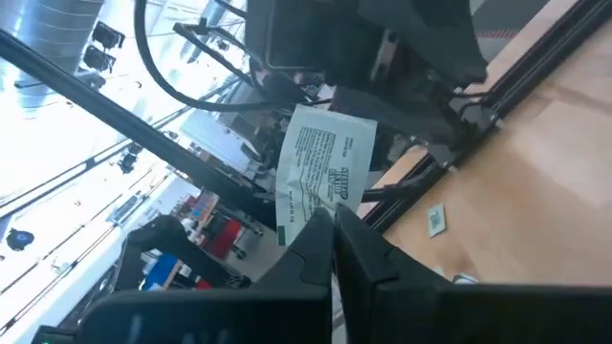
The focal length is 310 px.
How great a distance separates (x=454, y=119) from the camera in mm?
556

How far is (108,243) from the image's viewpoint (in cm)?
406.6

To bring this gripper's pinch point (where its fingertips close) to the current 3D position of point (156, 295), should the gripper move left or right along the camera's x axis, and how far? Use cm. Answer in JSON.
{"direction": "left", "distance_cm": 2.7}

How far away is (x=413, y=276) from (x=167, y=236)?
554 mm

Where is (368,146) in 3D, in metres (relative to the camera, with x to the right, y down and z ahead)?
(0.026, -0.009, 0.123)

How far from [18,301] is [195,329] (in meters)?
5.060

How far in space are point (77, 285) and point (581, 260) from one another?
4.907 meters

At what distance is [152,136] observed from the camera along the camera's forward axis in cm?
62.2

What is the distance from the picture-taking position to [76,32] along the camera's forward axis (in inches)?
105.25

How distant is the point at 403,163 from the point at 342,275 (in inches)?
27.78

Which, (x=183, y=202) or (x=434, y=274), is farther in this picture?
(x=183, y=202)

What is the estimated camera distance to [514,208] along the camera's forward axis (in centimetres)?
41.1

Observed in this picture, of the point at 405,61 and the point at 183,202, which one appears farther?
the point at 183,202

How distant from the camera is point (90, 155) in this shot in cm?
405.4

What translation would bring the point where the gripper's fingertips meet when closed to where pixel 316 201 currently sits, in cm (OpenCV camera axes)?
(-0.6, -0.6, 0.8)

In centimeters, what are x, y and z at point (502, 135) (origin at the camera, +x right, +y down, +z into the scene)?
(33.6, -5.7, 51.7)

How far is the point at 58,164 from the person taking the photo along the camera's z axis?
11.978ft

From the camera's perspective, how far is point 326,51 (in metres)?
0.200

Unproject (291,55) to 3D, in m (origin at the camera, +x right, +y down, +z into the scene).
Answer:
(-0.008, -0.073, 0.198)

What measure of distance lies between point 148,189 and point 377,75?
4714 millimetres

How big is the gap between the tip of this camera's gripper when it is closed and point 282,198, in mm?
23

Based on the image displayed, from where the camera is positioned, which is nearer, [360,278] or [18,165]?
[360,278]

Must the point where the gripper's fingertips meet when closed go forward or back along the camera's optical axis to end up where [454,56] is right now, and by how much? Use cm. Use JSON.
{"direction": "forward", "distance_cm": 4.5}

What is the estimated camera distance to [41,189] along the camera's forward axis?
3.474 meters

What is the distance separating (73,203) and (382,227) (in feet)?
14.899

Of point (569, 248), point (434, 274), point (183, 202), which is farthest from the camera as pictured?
point (183, 202)

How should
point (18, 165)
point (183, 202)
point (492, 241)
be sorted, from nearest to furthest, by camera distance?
point (492, 241), point (18, 165), point (183, 202)
